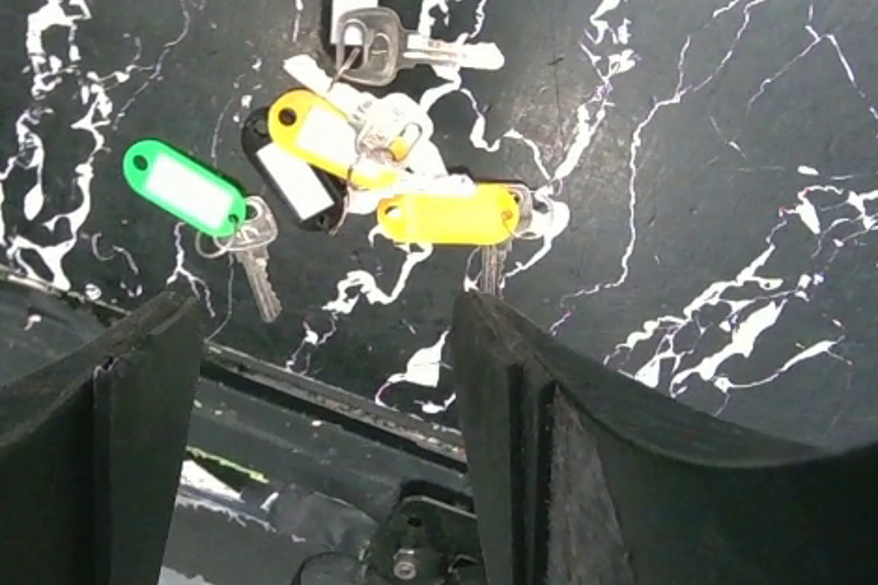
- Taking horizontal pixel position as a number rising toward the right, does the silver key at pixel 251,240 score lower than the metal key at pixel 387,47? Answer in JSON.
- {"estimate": "yes"}
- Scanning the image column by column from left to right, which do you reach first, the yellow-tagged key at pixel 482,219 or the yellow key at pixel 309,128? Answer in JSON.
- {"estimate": "the yellow key"}
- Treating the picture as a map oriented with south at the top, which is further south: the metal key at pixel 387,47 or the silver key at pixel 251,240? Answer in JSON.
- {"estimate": "the metal key"}
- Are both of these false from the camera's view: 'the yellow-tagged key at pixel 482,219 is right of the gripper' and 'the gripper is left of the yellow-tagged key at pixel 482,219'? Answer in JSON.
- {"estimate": "no"}
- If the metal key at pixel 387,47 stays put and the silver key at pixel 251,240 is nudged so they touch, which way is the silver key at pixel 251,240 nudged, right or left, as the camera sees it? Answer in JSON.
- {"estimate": "right"}
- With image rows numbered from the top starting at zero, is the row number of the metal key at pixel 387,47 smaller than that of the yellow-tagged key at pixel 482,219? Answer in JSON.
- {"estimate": "yes"}
